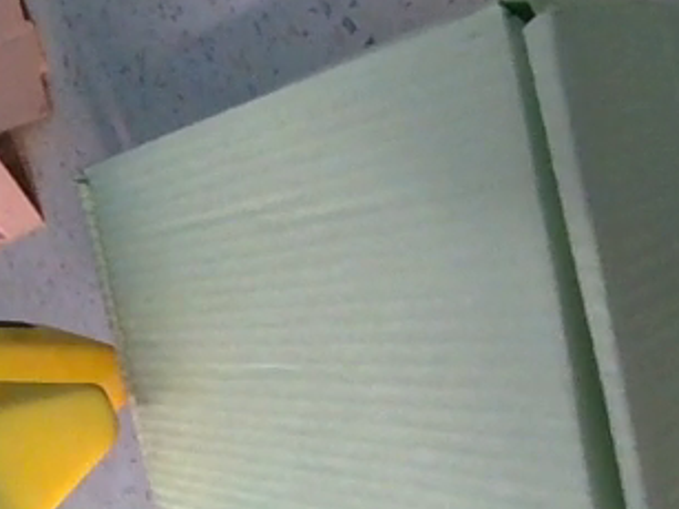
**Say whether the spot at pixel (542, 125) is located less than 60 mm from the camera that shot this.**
no

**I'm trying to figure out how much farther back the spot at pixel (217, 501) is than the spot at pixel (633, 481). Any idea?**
89 mm

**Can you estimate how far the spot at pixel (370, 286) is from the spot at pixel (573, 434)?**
43 mm

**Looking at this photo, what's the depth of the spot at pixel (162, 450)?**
219 mm

